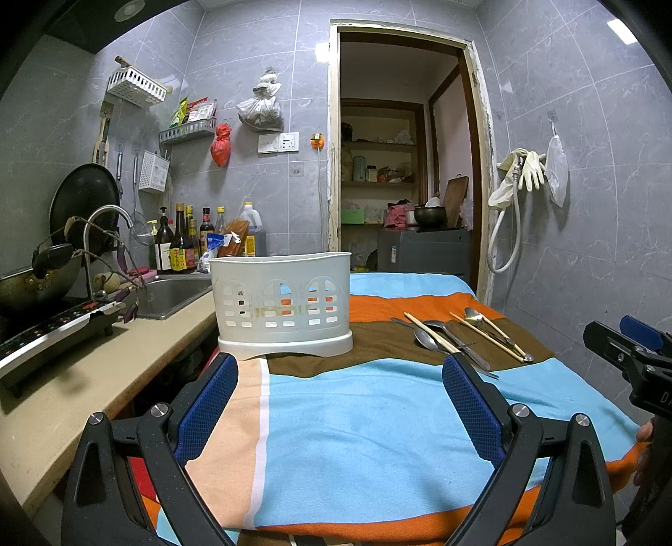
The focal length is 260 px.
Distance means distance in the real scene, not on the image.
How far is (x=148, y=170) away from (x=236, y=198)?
16.18 inches

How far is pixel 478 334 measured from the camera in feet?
1.189

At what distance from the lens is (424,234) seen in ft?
4.542

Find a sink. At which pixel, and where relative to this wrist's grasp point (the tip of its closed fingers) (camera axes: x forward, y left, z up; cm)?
[167,294], offset (65.2, 60.8, -0.2)

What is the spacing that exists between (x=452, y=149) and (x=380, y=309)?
1.711 metres

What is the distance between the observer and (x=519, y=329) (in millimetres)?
371

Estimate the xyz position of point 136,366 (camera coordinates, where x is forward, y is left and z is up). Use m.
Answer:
(0.255, 0.269, -0.110)

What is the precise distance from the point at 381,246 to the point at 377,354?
152.4 centimetres

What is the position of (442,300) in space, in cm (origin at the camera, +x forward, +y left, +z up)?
(54.1, -23.5, -3.7)

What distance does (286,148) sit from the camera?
935 millimetres

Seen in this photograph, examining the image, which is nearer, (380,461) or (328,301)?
(380,461)

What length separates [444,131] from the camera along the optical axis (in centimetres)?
169.4

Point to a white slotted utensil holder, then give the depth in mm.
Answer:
[282, 303], 305 mm

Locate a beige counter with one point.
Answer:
[63, 390]

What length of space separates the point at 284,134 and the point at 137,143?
0.626 meters

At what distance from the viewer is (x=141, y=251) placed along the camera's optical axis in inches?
31.60

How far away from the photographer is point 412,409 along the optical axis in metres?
0.208

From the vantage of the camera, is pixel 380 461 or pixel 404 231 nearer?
pixel 380 461

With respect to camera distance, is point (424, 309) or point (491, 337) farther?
point (424, 309)

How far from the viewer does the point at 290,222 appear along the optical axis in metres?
1.015
